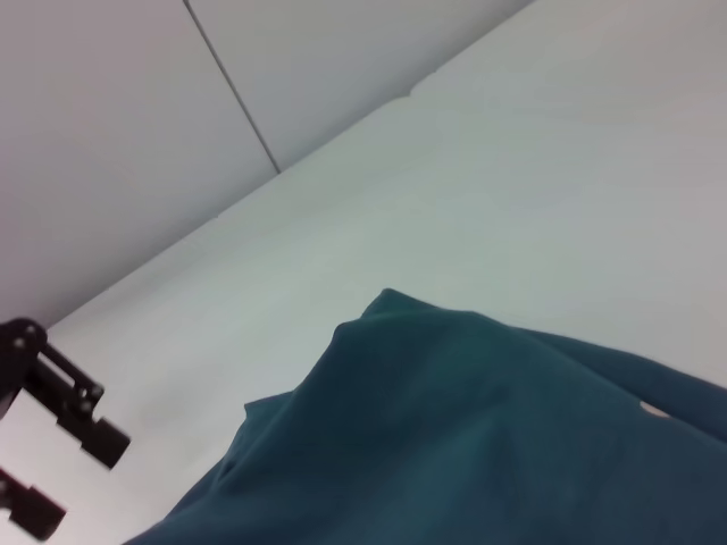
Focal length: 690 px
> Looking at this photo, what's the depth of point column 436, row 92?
Looks like 0.710 m.
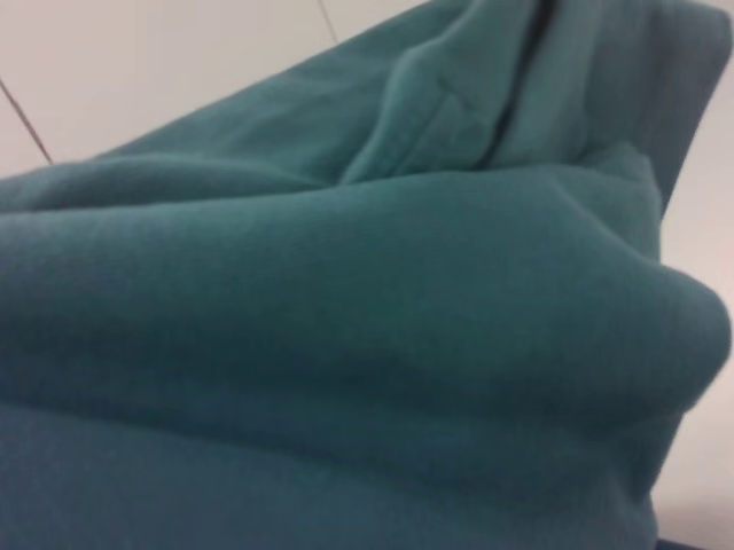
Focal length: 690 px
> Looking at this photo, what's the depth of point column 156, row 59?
Looks like 0.738 m.
